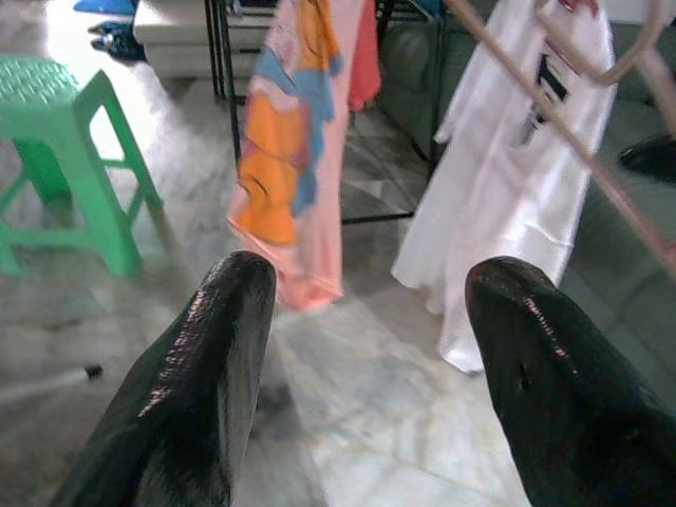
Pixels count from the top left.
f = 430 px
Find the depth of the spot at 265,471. 30.4 inches.
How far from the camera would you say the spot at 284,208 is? 19.8 inches.
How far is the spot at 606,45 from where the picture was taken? 20.8 inches.
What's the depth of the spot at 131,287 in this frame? 39.4 inches.
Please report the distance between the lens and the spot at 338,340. 38.5 inches.
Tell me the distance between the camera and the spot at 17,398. 32.2 inches.
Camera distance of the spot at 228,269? 3.4 inches.
